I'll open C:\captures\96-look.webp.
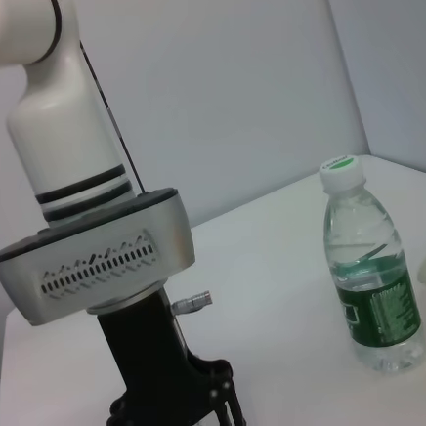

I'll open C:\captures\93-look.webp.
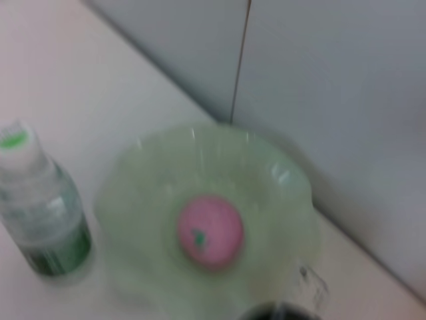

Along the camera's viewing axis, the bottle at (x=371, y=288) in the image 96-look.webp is 456mm out.
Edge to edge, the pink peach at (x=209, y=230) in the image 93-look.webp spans 67mm.
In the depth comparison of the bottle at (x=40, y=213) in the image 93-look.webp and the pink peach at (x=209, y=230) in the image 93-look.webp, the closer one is the bottle.
